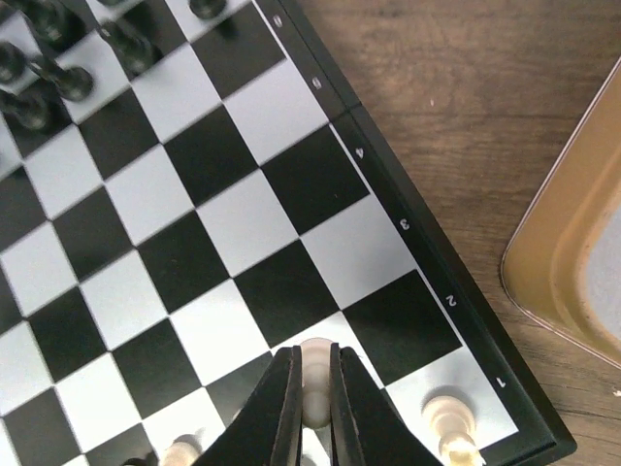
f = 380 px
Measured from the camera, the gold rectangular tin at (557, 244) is 10.1 centimeters away.
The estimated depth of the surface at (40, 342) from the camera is 16.6 centimeters.
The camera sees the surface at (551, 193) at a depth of 13.2 centimeters.
